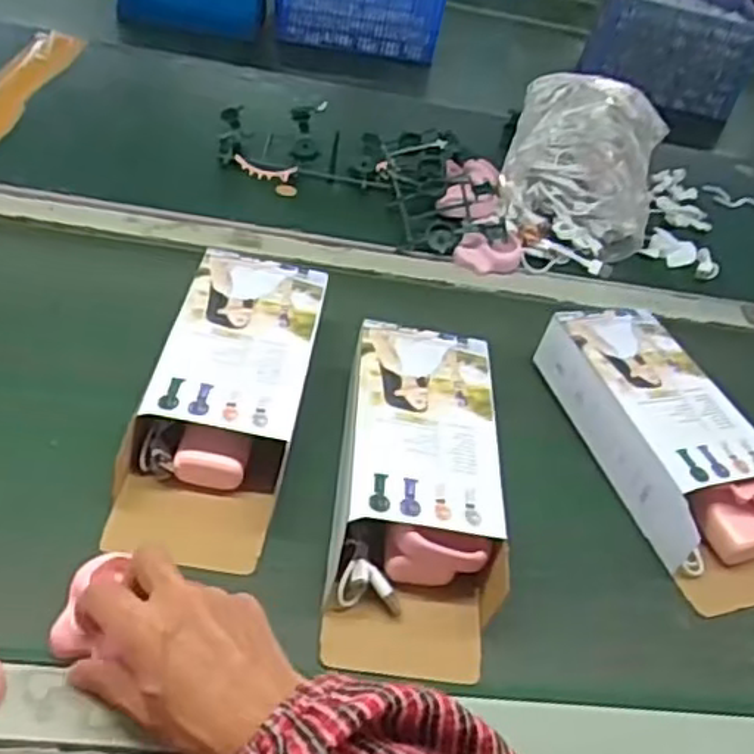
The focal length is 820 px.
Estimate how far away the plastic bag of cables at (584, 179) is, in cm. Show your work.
Edges: (622, 82), (579, 249)
Real size ≈ 19.1 cm
Size in the image = √((622 - 579)² + (249 - 82)²) = 172 px
Distance from the camera = focal length × real size / size in the image = 820 × 19.1 / 172 = 91.1 cm
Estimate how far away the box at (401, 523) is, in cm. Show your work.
Edges: (445, 332), (403, 677)
Real size ≈ 23.3 cm
Size in the image = √((445 - 403)² + (677 - 332)²) = 348 px
Distance from the camera = focal length × real size / size in the image = 820 × 23.3 / 348 = 54.9 cm
